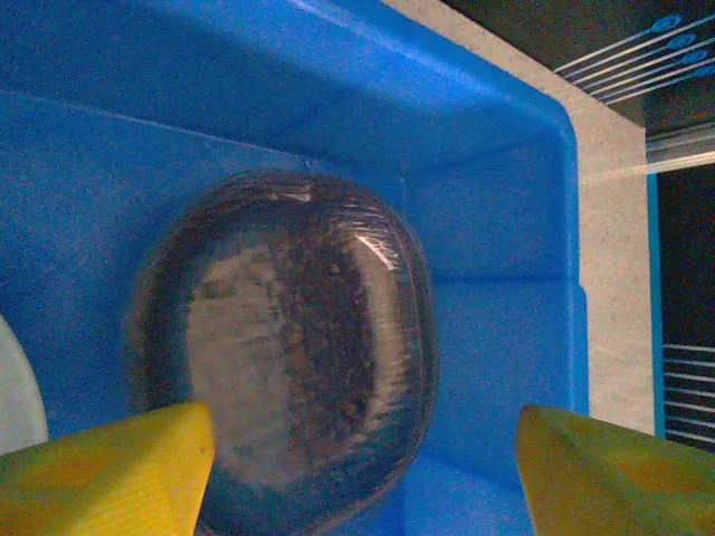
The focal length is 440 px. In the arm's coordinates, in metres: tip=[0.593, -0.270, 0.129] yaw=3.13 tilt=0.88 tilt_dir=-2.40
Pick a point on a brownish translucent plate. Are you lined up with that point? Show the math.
Brownish translucent plate: at (285, 347)
Spot straight below the gripper: (206, 375)
Offset right in the picture ~ 0.033 m
Offset up in the picture ~ 0.008 m
Picture right, in the arm's axes = (cos(yaw), sin(yaw)) = (cos(3.13), sin(3.13)) = (-1.000, 0.012)
Picture up, in the arm's axes = (-sin(yaw), cos(yaw)) = (-0.012, -1.000)
Move = offset right * picture right + offset up * picture up = 0.033 * (-1.000, 0.012) + 0.008 * (-0.012, -1.000) = (-0.033, -0.008) m
New position = tip + move = (0.593, -0.270) + (-0.033, -0.008) = (0.560, -0.278) m
Distance to move = sqrt((-0.033)**2 + (-0.008)**2) = 0.034 m
Lined up (within 0.02 m)? 0.034 >= 0.02, so no
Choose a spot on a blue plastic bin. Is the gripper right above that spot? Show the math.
Blue plastic bin: at (480, 223)
Spot straight below the gripper: (206, 375)
Offset right in the picture ~ 0.116 m
Offset up in the picture ~ 0.065 m
Picture right, in the arm's axes = (cos(yaw), sin(yaw)) = (cos(3.13), sin(3.13)) = (-1.000, 0.012)
Picture up, in the arm's axes = (-sin(yaw), cos(yaw)) = (-0.012, -1.000)
Move = offset right * picture right + offset up * picture up = 0.116 * (-1.000, 0.012) + 0.065 * (-0.012, -1.000) = (-0.117, -0.064) m
New position = tip + move = (0.593, -0.270) + (-0.117, -0.064) = (0.476, -0.334) m
Distance to move = sqrt((-0.117)**2 + (-0.064)**2) = 0.133 m
Lined up (within 0.02 m)? 0.133 >= 0.02, so no
